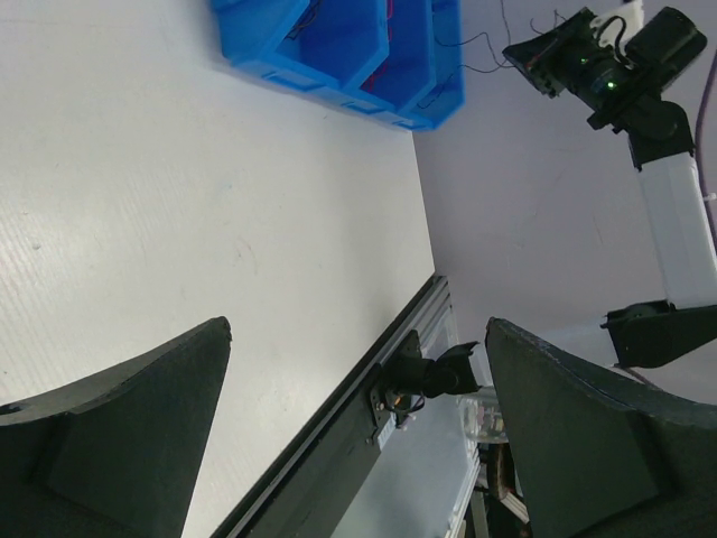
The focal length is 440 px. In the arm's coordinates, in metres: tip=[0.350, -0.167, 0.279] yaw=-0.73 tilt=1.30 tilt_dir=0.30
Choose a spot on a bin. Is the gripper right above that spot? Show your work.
Bin: pixel (337, 67)
Going straight down, the gripper lands: left of the image
Gap right in the image ≈ 0.285 m
Gap up in the image ≈ 0.291 m
Image right, in the arm's axes = (cos(yaw), sin(yaw)) = (cos(-0.73), sin(-0.73)) = (0.745, -0.667)
Image up, in the arm's axes = (-sin(yaw), cos(yaw)) = (0.667, 0.745)
Move = gap right × image right + gap up × image up = 0.285 × (0.745, -0.667) + 0.291 × (0.667, 0.745) = (0.406, 0.027) m
New position = tip + move = (0.350, -0.167) + (0.406, 0.027) = (0.756, -0.140) m
Distance to move = √(0.406² + 0.027²) = 0.407 m
Lined up (within 0.02 m)? 0.407 ≥ 0.02, so no
